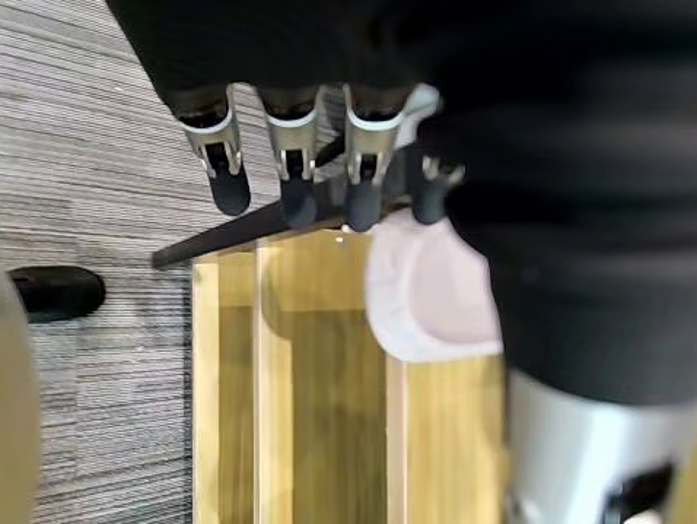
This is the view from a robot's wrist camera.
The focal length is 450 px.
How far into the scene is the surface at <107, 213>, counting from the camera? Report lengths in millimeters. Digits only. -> 588
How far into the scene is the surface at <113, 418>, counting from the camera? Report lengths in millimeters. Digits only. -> 578
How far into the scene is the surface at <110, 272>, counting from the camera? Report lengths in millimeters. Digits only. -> 586
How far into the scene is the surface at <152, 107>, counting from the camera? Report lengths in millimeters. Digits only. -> 622
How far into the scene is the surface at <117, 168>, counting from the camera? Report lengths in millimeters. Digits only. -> 596
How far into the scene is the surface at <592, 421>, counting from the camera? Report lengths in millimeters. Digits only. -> 60
